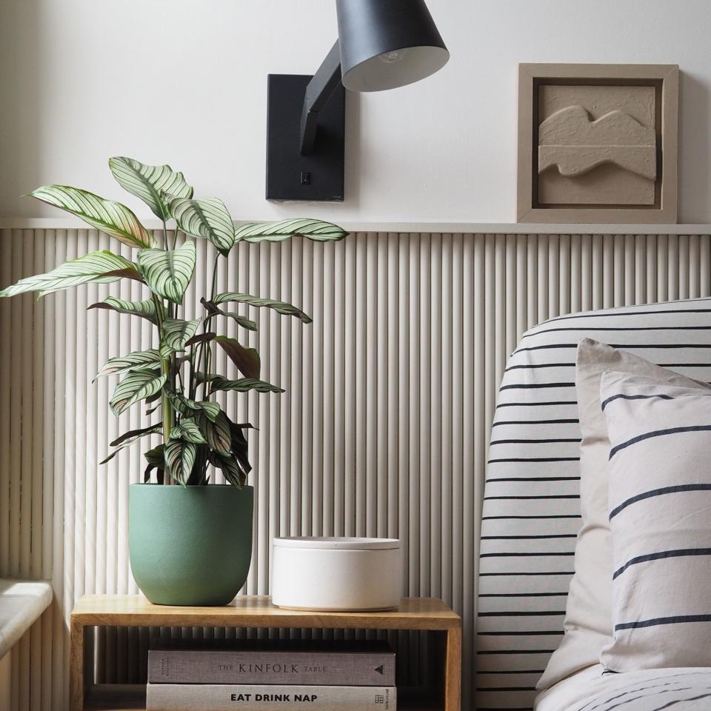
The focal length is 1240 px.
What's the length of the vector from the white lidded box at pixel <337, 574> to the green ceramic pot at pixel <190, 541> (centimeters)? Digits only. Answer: 17.2
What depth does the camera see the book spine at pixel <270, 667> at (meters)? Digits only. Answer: 1.420
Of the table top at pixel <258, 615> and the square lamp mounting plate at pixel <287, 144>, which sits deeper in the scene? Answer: square lamp mounting plate
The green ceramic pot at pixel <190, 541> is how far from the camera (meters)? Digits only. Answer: 1.425
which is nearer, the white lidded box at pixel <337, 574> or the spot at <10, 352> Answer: white lidded box at pixel <337, 574>
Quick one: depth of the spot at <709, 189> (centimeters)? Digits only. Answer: 170.6
